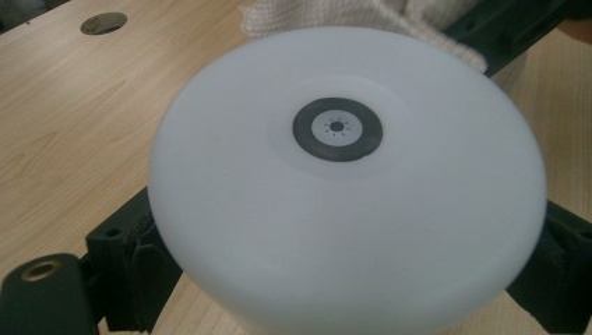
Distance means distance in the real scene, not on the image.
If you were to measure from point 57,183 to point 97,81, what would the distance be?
4.41 inches

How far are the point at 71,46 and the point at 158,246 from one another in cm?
34.3

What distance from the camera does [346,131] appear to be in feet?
0.205

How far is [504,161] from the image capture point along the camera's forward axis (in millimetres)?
59

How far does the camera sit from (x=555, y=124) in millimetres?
222

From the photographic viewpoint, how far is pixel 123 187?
204mm

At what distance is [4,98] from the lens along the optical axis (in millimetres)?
263

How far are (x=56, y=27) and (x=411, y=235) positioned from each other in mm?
436

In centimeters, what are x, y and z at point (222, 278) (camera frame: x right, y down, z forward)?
(-1.2, 1.8, 4.8)

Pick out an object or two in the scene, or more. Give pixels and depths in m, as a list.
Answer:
- container (342, 182): 0.055 m

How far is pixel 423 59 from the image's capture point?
2.96 inches

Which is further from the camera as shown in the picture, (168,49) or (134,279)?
(168,49)

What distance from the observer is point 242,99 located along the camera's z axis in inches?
2.71

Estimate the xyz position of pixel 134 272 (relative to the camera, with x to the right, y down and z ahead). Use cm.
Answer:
(-3.5, 2.3, 6.5)

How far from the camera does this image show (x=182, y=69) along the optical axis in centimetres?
28.0

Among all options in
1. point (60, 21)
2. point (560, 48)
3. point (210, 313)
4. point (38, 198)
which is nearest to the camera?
point (210, 313)

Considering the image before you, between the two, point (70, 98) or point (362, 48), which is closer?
point (362, 48)

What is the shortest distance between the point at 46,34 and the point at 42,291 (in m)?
0.388
